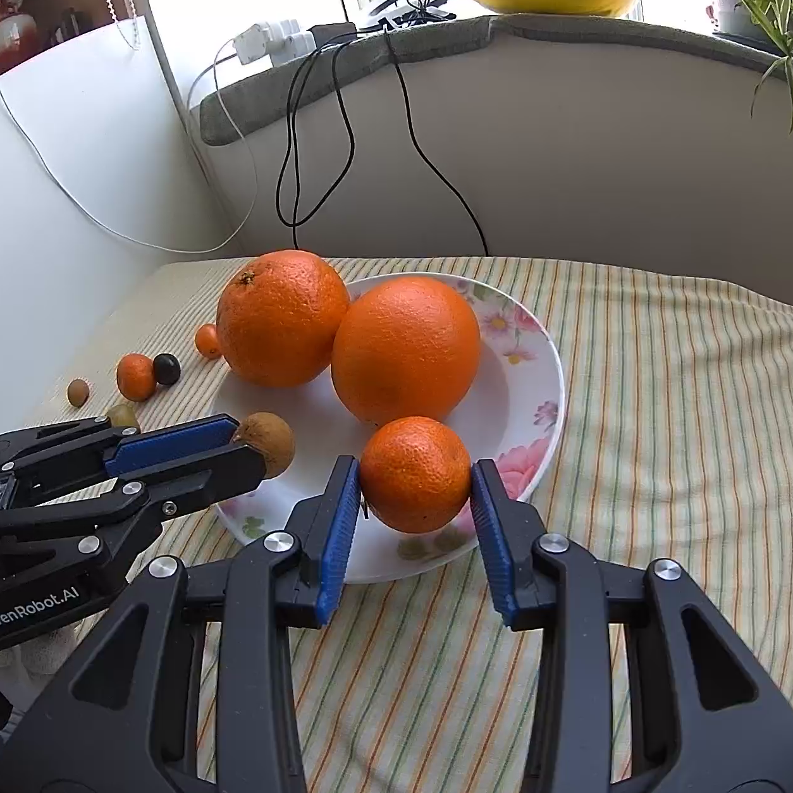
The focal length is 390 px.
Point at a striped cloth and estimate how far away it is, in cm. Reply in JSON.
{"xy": [693, 414], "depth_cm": 16.3}
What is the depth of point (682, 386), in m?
0.175
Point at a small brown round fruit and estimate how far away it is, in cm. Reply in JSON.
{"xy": [272, 444], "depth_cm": 13.7}
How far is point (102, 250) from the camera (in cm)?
37.9
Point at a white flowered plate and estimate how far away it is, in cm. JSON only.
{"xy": [535, 376], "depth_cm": 16.9}
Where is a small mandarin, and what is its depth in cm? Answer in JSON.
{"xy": [416, 474], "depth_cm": 10.6}
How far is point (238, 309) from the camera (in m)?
0.171
